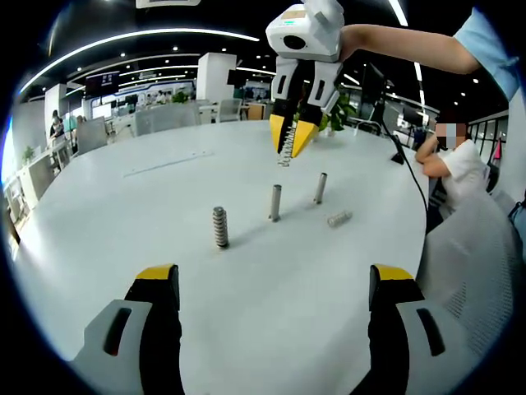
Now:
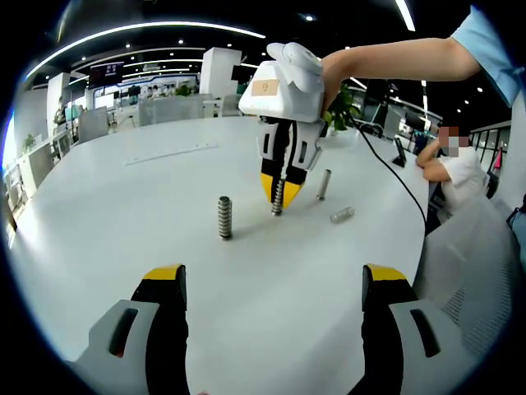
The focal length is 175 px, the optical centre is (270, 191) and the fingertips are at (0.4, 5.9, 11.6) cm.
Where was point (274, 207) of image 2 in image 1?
[271, 214]
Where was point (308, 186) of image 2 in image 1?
[305, 191]
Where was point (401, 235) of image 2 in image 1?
[401, 235]
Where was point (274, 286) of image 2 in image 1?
[270, 293]
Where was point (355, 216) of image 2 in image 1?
[353, 218]
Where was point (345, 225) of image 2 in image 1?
[343, 228]
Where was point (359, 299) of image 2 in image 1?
[365, 300]
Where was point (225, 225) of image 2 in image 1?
[221, 235]
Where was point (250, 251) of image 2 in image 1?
[247, 258]
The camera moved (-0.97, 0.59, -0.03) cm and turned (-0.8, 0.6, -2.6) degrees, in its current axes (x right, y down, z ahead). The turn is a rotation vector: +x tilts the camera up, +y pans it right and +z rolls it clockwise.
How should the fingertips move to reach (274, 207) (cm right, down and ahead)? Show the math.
In image 1: (271, 214)
Lens distortion: small
With the camera's turn undone = (271, 214) rotated by (0.8, -0.6, 2.6) degrees = (268, 212)
Disparity in x = 268 - 274 = -6 px, too small to triangulate
Estimated depth ~ 25.9 cm
Right of the camera = (x - centre x) * depth / focal length = (274 - 270) * 25.9 / 175 = 0.6 cm
Down from the camera = (y - centre y) * depth / focal length = (207 - 191) * 25.9 / 175 = 2.4 cm
From the fingertips = (right, down, depth) - fingertips = (0.6, 2.4, 25.9) - (0.4, 5.9, 11.6) = (0.2, -3.5, 14.3) cm
Would closing now pinch that exact spot? no
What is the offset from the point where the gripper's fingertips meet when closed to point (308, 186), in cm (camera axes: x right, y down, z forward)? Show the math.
In image 1: (305, 191)
Lens distortion: small
With the camera's turn undone = (305, 191) rotated by (0.8, -0.6, 2.6) degrees = (303, 190)
Disparity in x = 303 - 308 = -5 px, too small to triangulate
Estimated depth ~ 35.6 cm
Right of the camera ~ 7.9 cm
Down from the camera ~ -1.1 cm
From the fingertips = (right, down, depth) - fingertips = (7.9, -1.1, 35.6) - (0.4, 5.9, 11.6) = (7.5, -7.0, 24.0) cm
Would closing now pinch that exact spot? no
